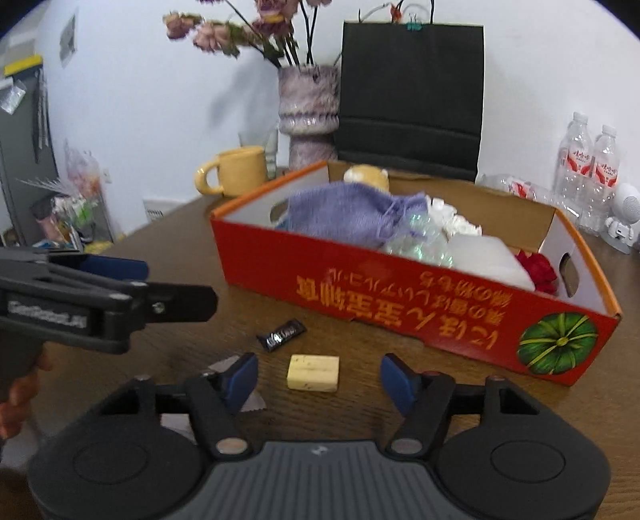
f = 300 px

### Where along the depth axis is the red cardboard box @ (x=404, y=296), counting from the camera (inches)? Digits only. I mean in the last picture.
7.4

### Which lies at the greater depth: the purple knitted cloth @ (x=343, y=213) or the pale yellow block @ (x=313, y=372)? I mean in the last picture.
purple knitted cloth

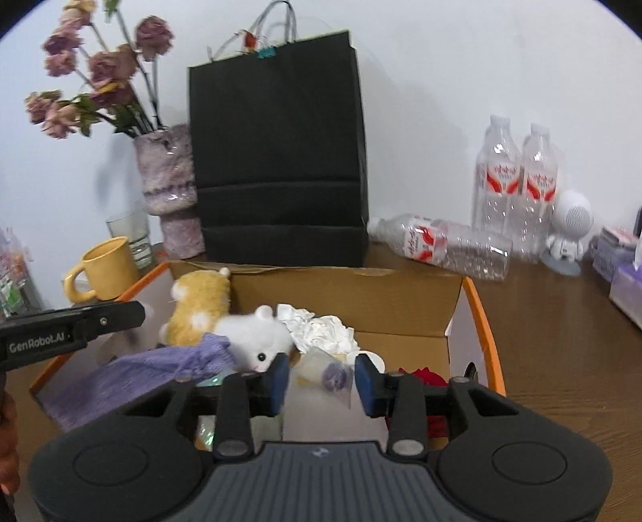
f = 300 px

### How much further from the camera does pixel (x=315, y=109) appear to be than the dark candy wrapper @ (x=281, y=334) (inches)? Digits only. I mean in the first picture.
10.6

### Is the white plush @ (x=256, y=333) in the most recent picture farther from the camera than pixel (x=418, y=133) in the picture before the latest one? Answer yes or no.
No

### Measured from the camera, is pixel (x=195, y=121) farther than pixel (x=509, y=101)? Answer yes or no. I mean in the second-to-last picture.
Yes

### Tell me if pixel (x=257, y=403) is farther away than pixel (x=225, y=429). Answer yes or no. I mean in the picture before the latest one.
Yes

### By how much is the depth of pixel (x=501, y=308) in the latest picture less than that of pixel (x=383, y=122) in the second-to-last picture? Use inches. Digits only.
5.4

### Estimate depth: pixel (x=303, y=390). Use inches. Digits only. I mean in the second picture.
7.4

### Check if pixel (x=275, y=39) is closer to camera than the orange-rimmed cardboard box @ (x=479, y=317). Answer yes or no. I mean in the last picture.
No

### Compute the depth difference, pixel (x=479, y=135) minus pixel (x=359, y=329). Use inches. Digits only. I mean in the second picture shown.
3.0

